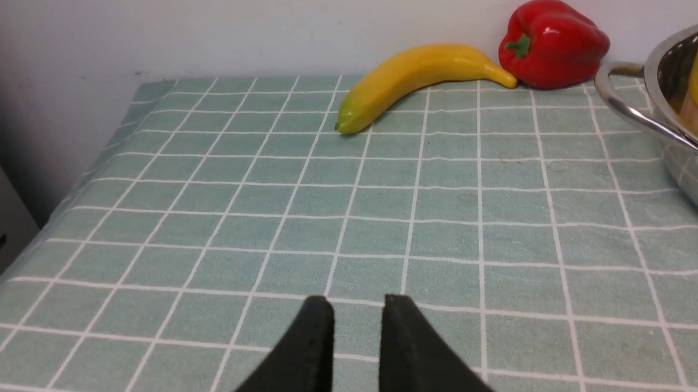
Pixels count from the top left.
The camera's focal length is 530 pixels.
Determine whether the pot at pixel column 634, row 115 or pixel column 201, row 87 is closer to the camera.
the pot at pixel column 634, row 115

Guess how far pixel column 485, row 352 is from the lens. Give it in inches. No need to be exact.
The depth is 11 inches.

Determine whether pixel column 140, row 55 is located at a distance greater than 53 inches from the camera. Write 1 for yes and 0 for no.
0

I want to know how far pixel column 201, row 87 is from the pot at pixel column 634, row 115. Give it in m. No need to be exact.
~0.42 meters

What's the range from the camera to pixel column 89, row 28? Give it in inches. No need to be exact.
Pixel column 89, row 28 sits about 23 inches away.

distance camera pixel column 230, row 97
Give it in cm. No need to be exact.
55 centimeters.

